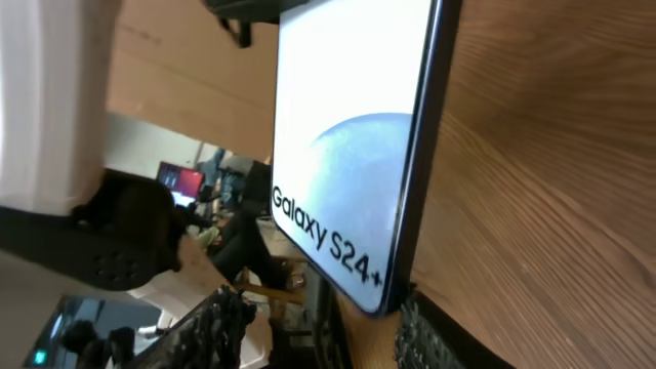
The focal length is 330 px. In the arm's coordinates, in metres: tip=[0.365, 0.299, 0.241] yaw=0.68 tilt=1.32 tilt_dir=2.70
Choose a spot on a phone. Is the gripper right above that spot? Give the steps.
Phone: pixel (365, 49)
Going straight down, the gripper lands: right of the picture
Offset right in the picture ≈ 0.046 m (measured parallel to the ground, though from here the point appears left of the landing spot)
Offset up in the picture ≈ 0.050 m
Picture right, in the arm's axes = (cos(yaw), sin(yaw)) = (cos(0.68), sin(0.68)) = (0.778, 0.629)
Picture up, in the arm's axes = (-sin(yaw), cos(yaw)) = (-0.629, 0.778)
Move = offset right * picture right + offset up * picture up = 0.046 * (0.778, 0.629) + 0.050 * (-0.629, 0.778) = (0.004, 0.068) m
New position = tip + move = (0.365, 0.299) + (0.004, 0.068) = (0.369, 0.367) m
Distance to move = sqrt(0.004^2 + 0.068^2) = 0.068 m
Lined up (within 0.02 m)? 0.068 >= 0.02, so no
